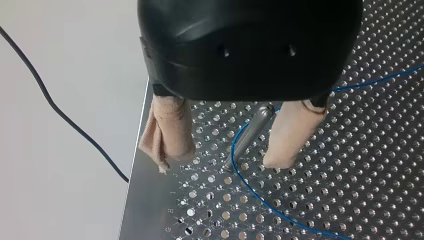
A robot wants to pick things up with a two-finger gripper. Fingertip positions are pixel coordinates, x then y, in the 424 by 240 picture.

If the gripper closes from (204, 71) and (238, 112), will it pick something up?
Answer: No

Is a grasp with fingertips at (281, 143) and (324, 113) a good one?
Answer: No

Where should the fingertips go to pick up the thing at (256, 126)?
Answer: [[247, 112], [266, 139]]

